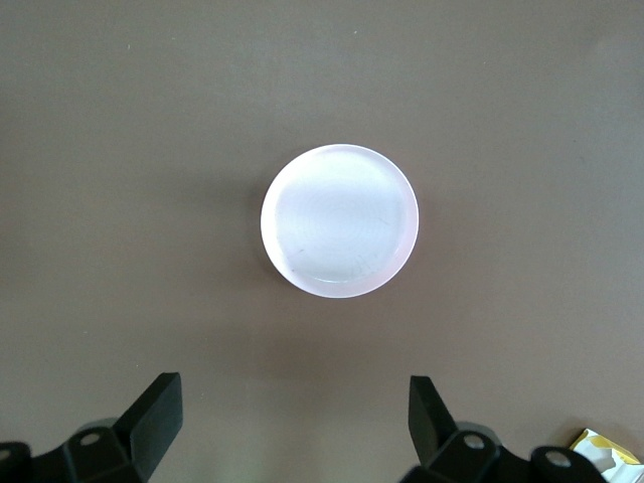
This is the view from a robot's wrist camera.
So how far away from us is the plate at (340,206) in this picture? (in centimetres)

46.1 centimetres.

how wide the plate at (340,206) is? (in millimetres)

184 millimetres.

